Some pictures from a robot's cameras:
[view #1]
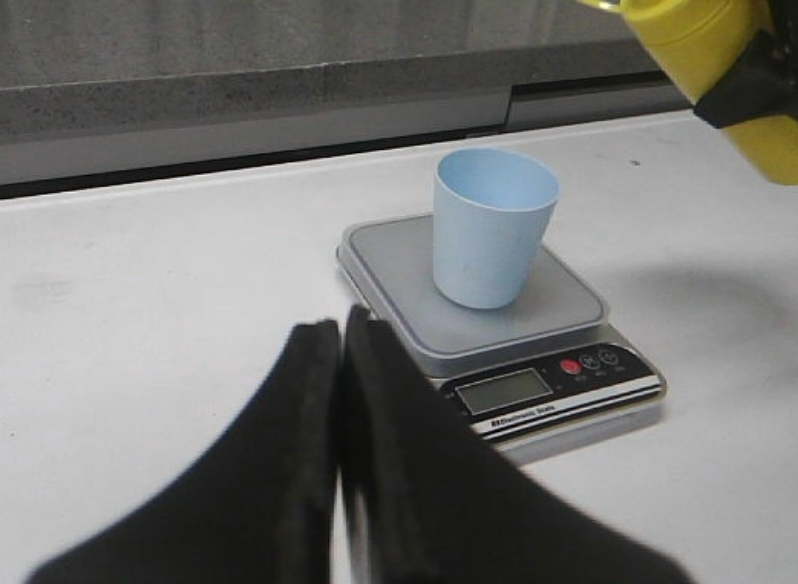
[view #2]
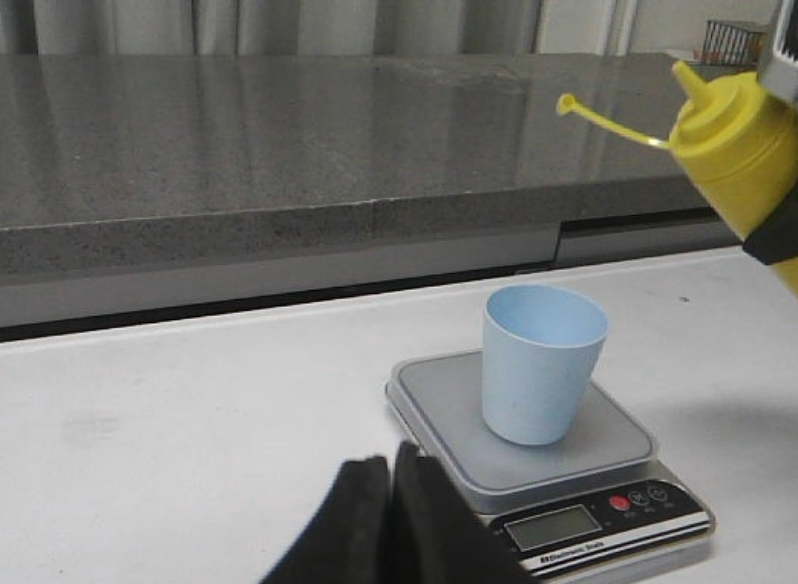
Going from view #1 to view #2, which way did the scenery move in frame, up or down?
Down.
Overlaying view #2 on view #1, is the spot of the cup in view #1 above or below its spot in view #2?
Above.
